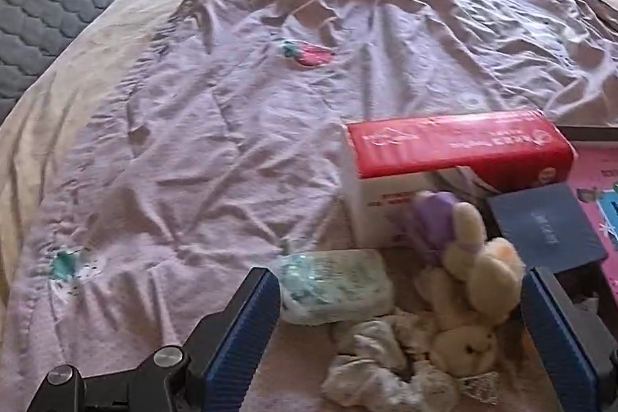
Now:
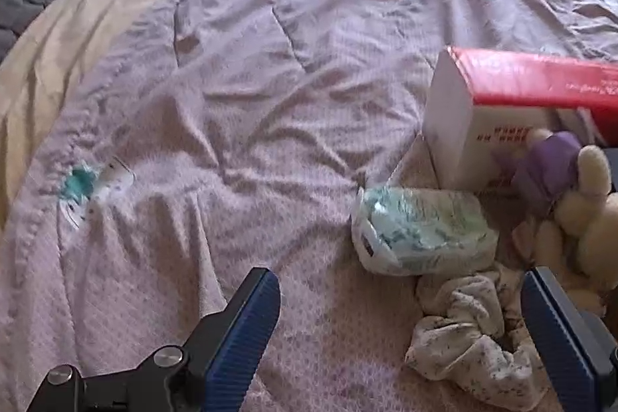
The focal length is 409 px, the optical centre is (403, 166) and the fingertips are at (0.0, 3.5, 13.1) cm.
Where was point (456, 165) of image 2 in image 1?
[361, 227]
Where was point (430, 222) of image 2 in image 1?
[334, 279]
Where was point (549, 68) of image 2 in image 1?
[437, 130]
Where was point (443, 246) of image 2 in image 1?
[343, 299]
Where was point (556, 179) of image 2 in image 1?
[438, 234]
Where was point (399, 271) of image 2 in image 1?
[311, 321]
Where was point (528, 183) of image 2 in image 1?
[417, 238]
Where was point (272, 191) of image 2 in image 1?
[214, 262]
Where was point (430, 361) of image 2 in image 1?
[340, 391]
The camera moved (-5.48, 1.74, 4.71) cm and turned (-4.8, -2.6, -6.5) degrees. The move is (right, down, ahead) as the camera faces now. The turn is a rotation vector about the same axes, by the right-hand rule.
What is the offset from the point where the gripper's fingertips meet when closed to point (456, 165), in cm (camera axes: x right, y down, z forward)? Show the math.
Match in image 1: (361, 227)
Lens distortion: small
Without the rotation = (361, 227) rotated by (4.8, 2.6, 6.5) degrees = (375, 188)
Parallax in x = 375 - 456 = -81 px
Pixels from centre = 375 - 403 = -28 px
Depth = (focal length * move right - pixels from centre * move ahead) / parallax = (409 * (-5.48) - (-28) * 4.71) / (-81) = (-2241.32 - (-131.88)) / (-81) = -2109.44 / (-81) = 26.0 cm
Right of the camera = (x - centre x) * depth / focal length = (456 - 403) * 26.0 / 409 = 3.4 cm
Down from the camera = (y - centre y) * depth / focal length = (165 - 166) * 26.0 / 409 = -0.1 cm
Offset = (right, down, depth) - fingertips = (3.4, -0.1, 26.0) - (0.0, 3.5, 13.1) = (3.4, -3.6, 12.9) cm
Between the fingers? no
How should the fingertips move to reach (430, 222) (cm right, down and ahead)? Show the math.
Match in image 1: (334, 279)
Lens distortion: small
Without the rotation = (334, 279) rotated by (4.8, 2.6, 6.5) degrees = (344, 235)
Parallax in x = 344 - 430 = -86 px
Pixels from centre = 344 - 403 = -59 px
Depth = (focal length * move right - pixels from centre * move ahead) / parallax = (409 * (-5.48) - (-59) * 4.71) / (-86) = (-2241.32 - (-277.89)) / (-86) = -1963.43 / (-86) = 22.8 cm
Right of the camera = (x - centre x) * depth / focal length = (430 - 403) * 22.8 / 409 = 1.5 cm
Down from the camera = (y - centre y) * depth / focal length = (222 - 166) * 22.8 / 409 = 3.1 cm
Offset = (right, down, depth) - fingertips = (1.5, 3.1, 22.8) - (0.0, 3.5, 13.1) = (1.5, -0.4, 9.7) cm
Between the fingers? no
